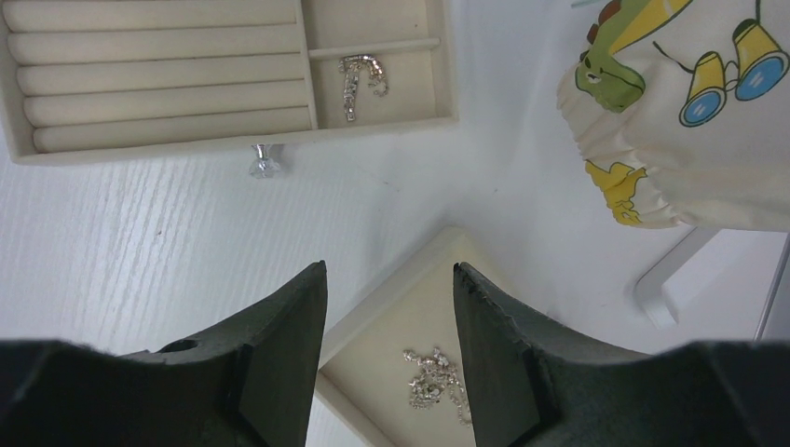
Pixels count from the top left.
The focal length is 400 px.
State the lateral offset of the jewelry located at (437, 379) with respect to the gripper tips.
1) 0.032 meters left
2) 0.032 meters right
2)
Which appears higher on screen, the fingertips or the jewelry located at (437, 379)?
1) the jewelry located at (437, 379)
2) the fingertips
2)
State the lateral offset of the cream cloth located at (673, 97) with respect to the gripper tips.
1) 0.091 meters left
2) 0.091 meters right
2)
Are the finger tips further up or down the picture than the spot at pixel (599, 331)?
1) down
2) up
2)
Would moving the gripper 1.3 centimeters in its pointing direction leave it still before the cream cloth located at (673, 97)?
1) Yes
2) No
1)
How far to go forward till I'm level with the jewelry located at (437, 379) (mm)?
11 millimeters.
